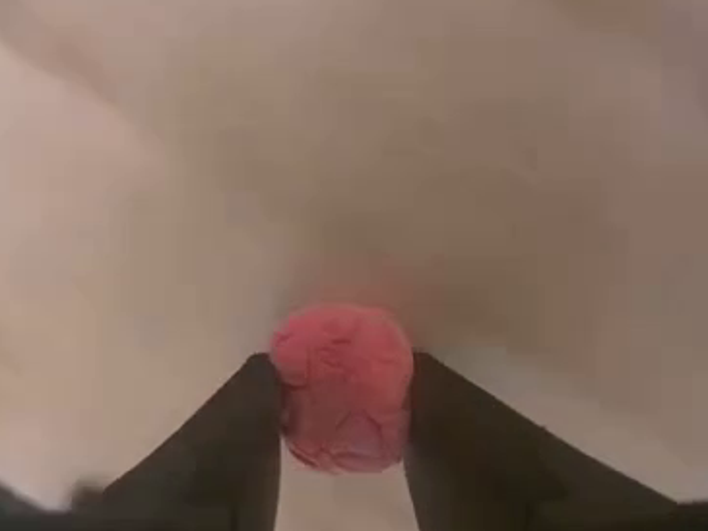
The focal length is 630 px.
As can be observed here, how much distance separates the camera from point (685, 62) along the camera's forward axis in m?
0.09

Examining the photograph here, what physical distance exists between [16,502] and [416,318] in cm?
10.8

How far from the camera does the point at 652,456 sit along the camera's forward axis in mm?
122

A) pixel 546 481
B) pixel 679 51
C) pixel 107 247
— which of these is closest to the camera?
pixel 546 481

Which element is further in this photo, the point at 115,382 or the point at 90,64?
the point at 115,382

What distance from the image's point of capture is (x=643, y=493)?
6.6cm

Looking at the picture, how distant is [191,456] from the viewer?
6.7 cm

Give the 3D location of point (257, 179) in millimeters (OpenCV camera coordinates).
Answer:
(-16, -14, 101)

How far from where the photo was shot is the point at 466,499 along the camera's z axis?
7.7 cm

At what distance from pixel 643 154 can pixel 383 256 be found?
0.04 meters

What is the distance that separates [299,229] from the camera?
0.10 metres

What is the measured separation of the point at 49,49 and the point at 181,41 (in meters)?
0.02

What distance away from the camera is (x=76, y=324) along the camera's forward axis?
11.8 centimetres

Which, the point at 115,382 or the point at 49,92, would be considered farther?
the point at 115,382

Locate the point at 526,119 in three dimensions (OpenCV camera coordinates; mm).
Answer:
(24, -21, 93)

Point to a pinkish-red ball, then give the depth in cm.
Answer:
(344, 384), 9.4 cm

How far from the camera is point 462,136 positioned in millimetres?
95

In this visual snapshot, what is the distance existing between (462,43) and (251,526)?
69mm
